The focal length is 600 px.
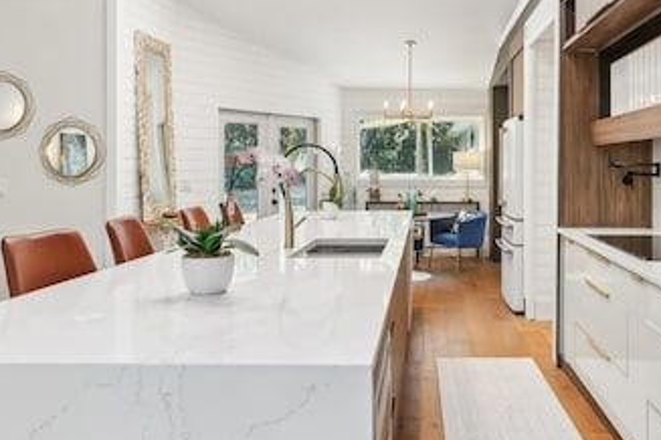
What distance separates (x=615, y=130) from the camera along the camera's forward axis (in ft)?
9.96

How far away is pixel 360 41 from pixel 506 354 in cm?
443

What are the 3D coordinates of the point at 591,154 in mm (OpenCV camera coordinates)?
(1607, -404, 3482)

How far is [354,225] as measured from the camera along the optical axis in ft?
13.3

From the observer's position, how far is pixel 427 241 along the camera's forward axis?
7607 mm

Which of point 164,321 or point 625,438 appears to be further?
point 625,438

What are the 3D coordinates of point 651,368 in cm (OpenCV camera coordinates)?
(121, 56, 216)

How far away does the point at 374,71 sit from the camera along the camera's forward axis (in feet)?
28.3

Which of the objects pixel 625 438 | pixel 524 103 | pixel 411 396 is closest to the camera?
pixel 625 438

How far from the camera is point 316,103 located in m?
8.78

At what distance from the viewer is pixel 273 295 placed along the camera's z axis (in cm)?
186

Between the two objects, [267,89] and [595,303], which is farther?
[267,89]

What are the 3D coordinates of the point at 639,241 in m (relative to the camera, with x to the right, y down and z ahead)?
(1.57, 0.11, 2.87)

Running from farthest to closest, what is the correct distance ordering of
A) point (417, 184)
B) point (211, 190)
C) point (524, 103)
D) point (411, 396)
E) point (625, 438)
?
point (417, 184)
point (211, 190)
point (524, 103)
point (411, 396)
point (625, 438)

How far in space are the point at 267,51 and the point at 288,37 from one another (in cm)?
57

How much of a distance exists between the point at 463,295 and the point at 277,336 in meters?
4.72

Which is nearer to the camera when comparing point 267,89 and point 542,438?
point 542,438

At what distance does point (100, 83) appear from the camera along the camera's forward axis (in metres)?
5.04

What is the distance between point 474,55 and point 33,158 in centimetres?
510

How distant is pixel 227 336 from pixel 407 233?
234 centimetres

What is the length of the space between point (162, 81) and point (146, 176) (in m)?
1.03

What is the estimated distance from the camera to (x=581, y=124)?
350 centimetres

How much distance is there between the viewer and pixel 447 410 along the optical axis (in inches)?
124
